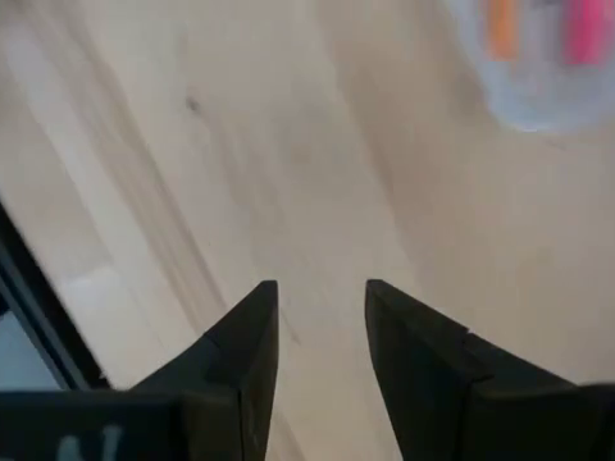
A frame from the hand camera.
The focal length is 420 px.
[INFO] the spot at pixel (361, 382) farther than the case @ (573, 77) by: 5 cm
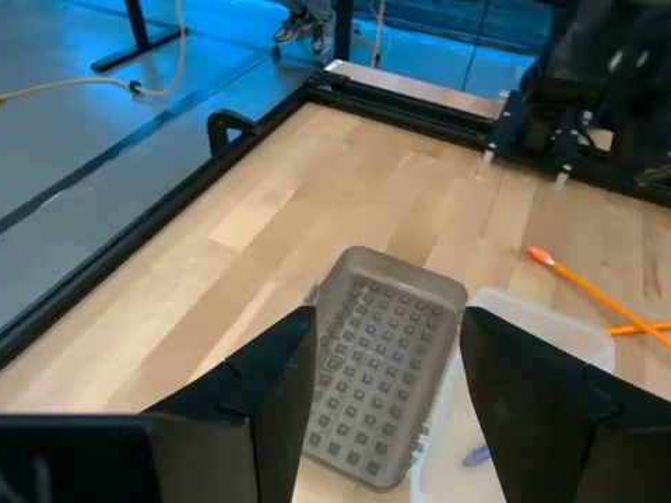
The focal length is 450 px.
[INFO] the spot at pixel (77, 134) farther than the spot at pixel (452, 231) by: 177 cm
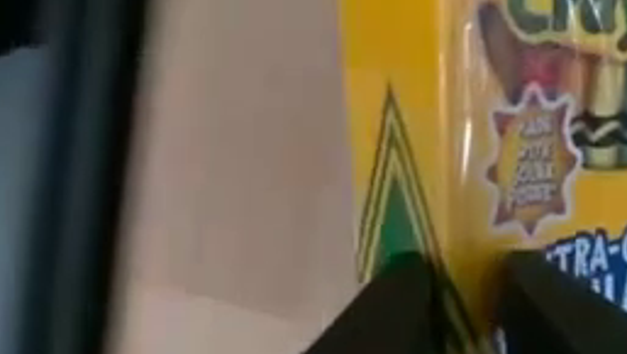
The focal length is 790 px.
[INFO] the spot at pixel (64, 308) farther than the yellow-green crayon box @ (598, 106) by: 9 cm
